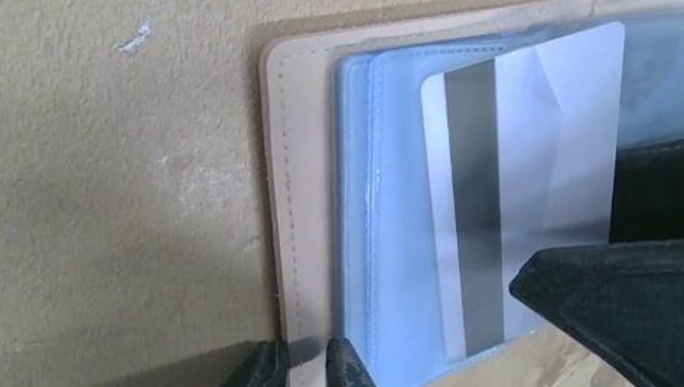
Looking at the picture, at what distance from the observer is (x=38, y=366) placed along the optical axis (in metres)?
0.117

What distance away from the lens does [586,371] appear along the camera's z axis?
0.249 metres

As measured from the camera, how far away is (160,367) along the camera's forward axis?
132 mm

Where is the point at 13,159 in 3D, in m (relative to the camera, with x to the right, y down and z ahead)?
(-0.055, -0.006, 0.104)

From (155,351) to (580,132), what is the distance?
0.395 feet

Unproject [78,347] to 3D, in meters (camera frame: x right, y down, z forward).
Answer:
(-0.052, 0.031, 0.120)

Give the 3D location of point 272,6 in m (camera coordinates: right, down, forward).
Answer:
(-0.013, -0.036, 0.122)

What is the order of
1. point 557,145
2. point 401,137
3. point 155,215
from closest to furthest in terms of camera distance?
1. point 155,215
2. point 401,137
3. point 557,145

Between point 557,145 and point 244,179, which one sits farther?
point 557,145

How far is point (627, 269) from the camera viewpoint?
5.06 inches

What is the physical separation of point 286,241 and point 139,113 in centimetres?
4.3

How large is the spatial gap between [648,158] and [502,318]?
2.32 inches

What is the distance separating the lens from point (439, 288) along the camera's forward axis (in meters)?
0.162

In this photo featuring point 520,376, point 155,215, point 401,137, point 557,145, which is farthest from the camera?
point 520,376

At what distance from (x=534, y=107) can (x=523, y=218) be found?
29 mm

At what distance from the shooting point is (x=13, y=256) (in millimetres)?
108

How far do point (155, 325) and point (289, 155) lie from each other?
4.6 centimetres

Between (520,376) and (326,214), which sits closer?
(326,214)

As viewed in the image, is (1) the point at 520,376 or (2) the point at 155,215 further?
(1) the point at 520,376

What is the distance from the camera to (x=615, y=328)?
0.135m

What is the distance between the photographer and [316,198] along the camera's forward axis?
13.9cm

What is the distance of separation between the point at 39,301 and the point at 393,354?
3.47 inches

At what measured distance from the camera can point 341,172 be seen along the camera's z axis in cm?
13.8
